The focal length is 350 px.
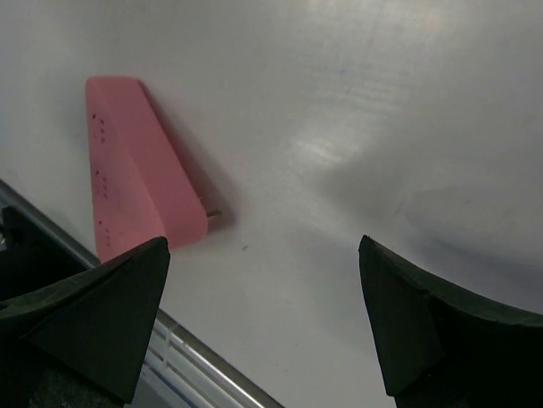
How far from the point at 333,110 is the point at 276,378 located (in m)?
0.193

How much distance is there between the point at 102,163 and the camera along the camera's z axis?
0.809 feet

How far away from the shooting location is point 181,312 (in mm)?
302

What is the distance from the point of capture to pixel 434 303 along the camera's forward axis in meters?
0.080

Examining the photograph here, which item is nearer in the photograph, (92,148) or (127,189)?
(127,189)

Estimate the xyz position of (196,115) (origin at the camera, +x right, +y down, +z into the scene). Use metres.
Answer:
(-0.050, -0.058, 0.232)

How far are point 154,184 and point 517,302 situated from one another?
0.199m

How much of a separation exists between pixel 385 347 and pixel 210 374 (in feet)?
0.754

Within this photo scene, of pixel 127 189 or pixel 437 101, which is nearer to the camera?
pixel 437 101

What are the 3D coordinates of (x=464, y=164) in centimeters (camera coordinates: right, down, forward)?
(8.4, -1.7, 15.0)

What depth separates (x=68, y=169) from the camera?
1.148 feet

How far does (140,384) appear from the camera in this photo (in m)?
0.378

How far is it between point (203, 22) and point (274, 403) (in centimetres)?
27.0

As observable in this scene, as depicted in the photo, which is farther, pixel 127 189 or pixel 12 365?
pixel 127 189

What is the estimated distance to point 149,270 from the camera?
0.127 m

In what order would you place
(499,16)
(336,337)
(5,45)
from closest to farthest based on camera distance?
(499,16)
(336,337)
(5,45)

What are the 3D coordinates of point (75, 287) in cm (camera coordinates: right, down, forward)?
(-5.1, 2.2, 9.1)

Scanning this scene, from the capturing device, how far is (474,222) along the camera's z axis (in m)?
0.154

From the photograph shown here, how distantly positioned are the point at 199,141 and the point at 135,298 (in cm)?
14.2

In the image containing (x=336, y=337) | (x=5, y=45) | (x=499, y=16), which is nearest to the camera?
(x=499, y=16)

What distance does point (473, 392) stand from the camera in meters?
0.065

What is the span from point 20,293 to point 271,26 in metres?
0.380

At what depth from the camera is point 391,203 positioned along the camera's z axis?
0.173m
